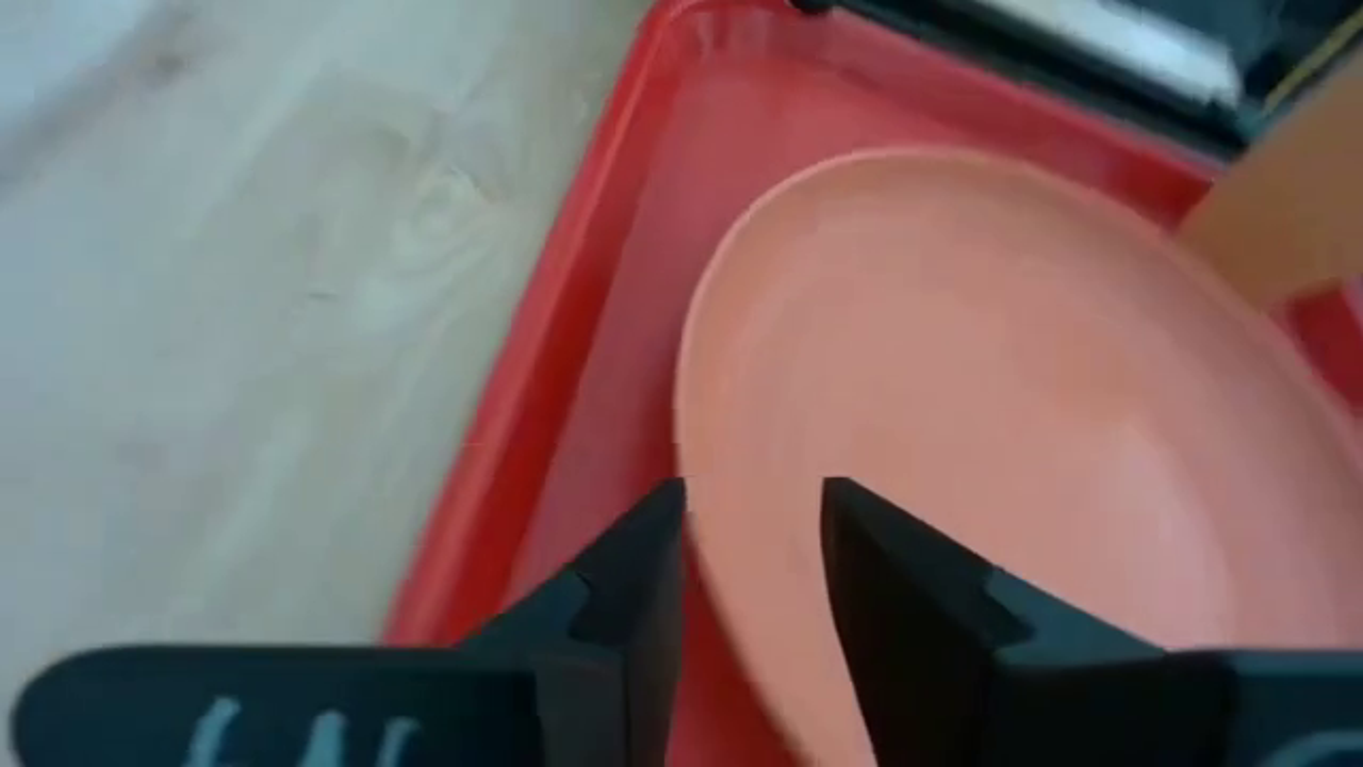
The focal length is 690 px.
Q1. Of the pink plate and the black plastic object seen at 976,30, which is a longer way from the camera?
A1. the black plastic object

